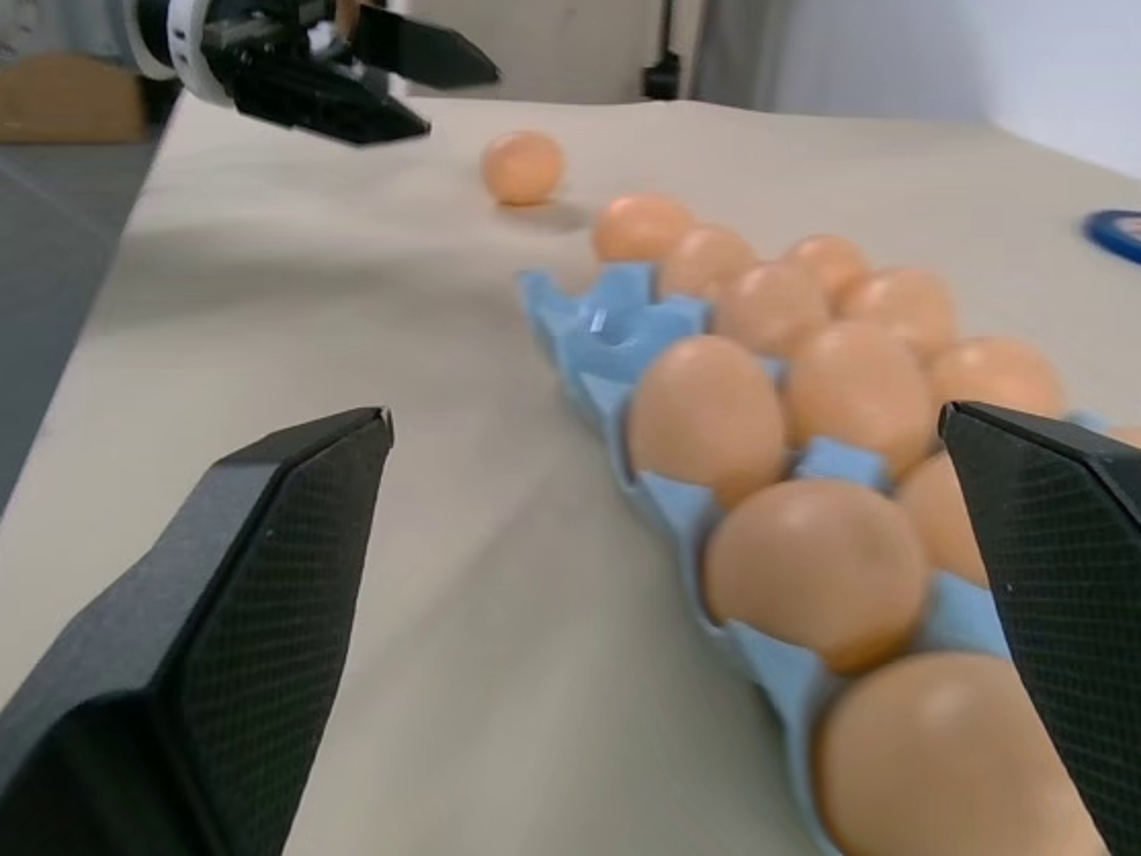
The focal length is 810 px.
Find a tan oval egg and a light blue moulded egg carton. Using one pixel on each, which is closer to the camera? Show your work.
Tan oval egg: at (818, 562), depth ≈ 16.0 cm
Light blue moulded egg carton: at (617, 338), depth ≈ 28.2 cm
Compare the depths: 16.0 < 28.2
Closer: tan oval egg
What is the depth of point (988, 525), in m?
0.093
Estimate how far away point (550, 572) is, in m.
0.207
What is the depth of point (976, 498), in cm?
9.5
